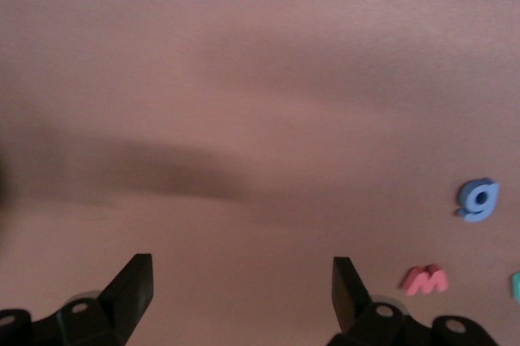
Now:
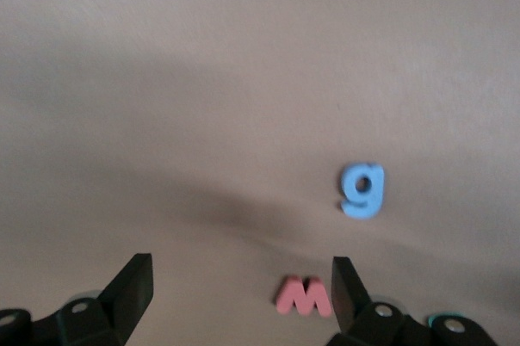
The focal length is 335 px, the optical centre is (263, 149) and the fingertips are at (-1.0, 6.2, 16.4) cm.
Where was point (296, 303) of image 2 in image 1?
[422, 286]
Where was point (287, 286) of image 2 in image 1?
[412, 274]
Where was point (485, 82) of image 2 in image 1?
out of view
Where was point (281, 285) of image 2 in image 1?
[408, 274]
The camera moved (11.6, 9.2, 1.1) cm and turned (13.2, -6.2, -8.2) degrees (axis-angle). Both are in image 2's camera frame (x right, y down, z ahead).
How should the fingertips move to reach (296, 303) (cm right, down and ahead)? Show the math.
In image 1: (422, 286)
Lens distortion: small
Corrected for the turn = (422, 286) rotated by (-13.2, 6.2, 8.2) degrees = (465, 431)
Shift in x = 465 - 296 = 169 px
Pixels from centre = 465 - 263 = 202 px
Depth = (focal length · move right - pixels from centre · move ahead) / shift = (335 · 11.6 - 202 · 1.1) / 169 = (3886 - 222.2) / 169 = 3663.8 / 169 = 21.7 cm
Right of the camera = (x - centre x) · depth / focal length = (296 - 263) · 21.7 / 335 = 2.1 cm
Down from the camera = (y - centre y) · depth / focal length = (303 - 149) · 21.7 / 335 = 10.0 cm
Offset = (right, down, depth) - fingertips = (2.1, 10.0, 21.7) - (-1.0, 6.2, 16.4) = (3.1, 3.8, 5.3) cm
Between the fingers? no
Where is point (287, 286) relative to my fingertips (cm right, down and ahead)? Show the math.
In image 1: (412, 274)
Lens distortion: small
Corrected for the turn = (412, 274) rotated by (-13.2, 6.2, 8.2) degrees = (453, 412)
Shift in x = 453 - 287 = 166 px
Pixels from centre = 453 - 263 = 190 px
Depth = (focal length · move right - pixels from centre · move ahead) / shift = (335 · 11.6 - 190 · 1.1) / 166 = (3886 - 209) / 166 = 3677 / 166 = 22.2 cm
Right of the camera = (x - centre x) · depth / focal length = (287 - 263) · 22.2 / 335 = 1.6 cm
Down from the camera = (y - centre y) · depth / focal length = (286 - 149) · 22.2 / 335 = 9.1 cm
Offset = (right, down, depth) - fingertips = (1.6, 9.1, 22.2) - (-1.0, 6.2, 16.4) = (2.6, 2.9, 5.8) cm
Between the fingers? no
